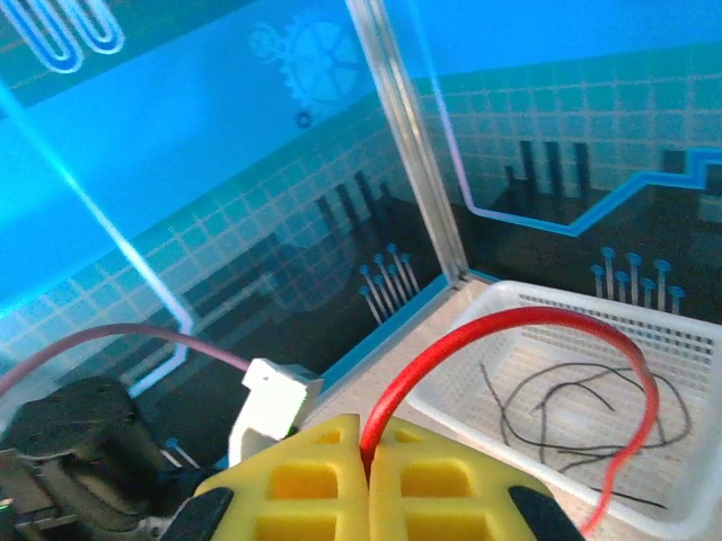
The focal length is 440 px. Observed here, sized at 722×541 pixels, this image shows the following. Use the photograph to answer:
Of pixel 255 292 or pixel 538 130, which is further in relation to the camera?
pixel 255 292

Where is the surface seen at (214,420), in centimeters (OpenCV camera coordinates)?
(-25.6, 25.3, 76.1)

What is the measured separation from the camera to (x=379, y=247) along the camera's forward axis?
0.854 metres

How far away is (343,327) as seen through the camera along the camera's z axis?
0.861m

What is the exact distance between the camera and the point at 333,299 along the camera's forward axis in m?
0.828

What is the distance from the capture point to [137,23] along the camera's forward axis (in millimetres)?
544

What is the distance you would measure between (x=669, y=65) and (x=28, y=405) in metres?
0.610

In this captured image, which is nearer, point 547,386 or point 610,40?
point 610,40

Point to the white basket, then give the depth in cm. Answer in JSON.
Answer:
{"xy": [677, 339], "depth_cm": 53.7}

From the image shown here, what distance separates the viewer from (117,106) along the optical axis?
1.831 feet

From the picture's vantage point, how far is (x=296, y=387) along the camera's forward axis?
264 millimetres

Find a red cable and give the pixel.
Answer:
(508,321)

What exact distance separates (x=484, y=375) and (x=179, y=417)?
0.498m

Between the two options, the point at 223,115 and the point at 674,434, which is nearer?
the point at 674,434

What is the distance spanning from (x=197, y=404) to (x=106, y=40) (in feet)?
1.781

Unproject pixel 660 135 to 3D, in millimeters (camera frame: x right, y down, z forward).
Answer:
(333, -156, 489)

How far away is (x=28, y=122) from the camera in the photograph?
20.22 inches

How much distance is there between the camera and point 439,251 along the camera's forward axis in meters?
0.935
